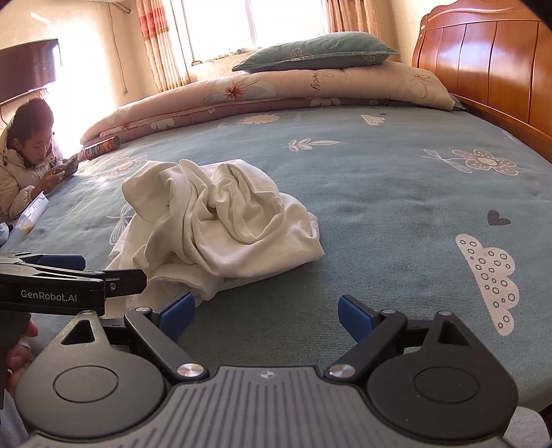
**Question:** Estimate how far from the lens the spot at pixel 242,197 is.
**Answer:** 234 mm

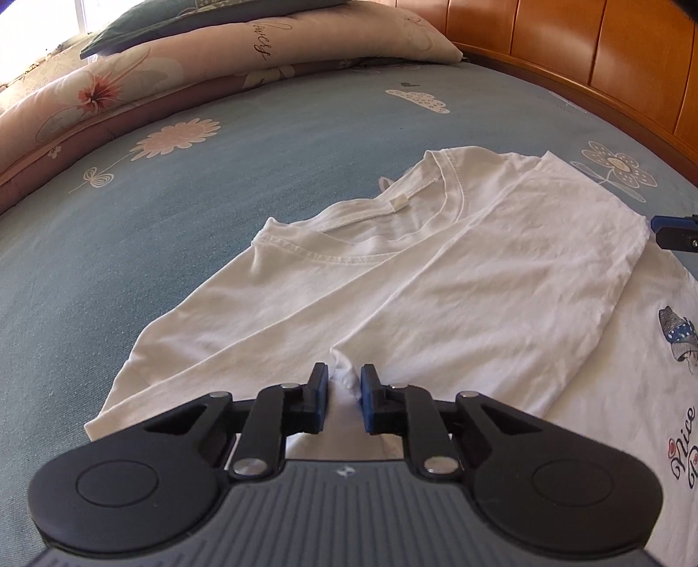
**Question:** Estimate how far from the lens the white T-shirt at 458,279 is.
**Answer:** 201 mm

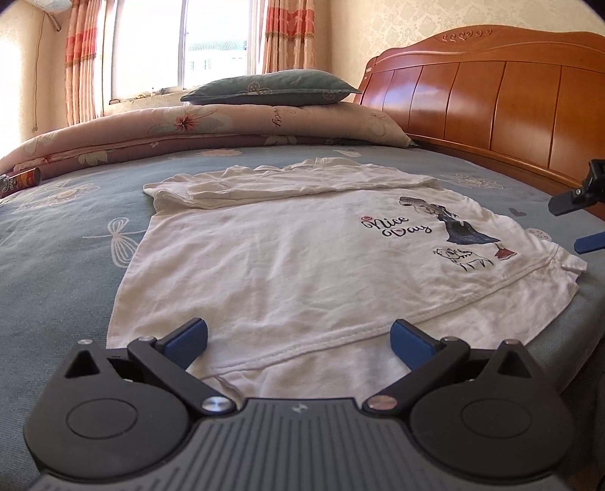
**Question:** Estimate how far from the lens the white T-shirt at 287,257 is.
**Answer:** 224 mm

